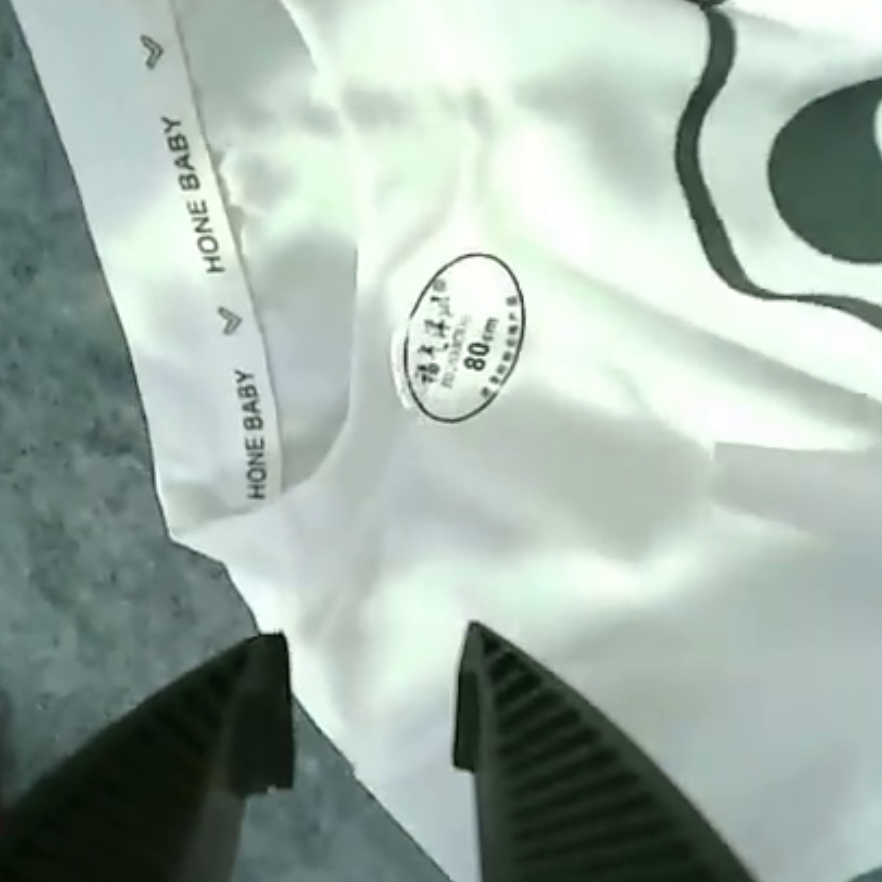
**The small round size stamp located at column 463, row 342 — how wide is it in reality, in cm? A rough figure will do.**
Approximately 2 centimetres.

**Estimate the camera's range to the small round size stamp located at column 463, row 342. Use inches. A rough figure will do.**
8 inches, roughly.

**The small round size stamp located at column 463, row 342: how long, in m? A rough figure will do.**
I'd say 0.03 metres.

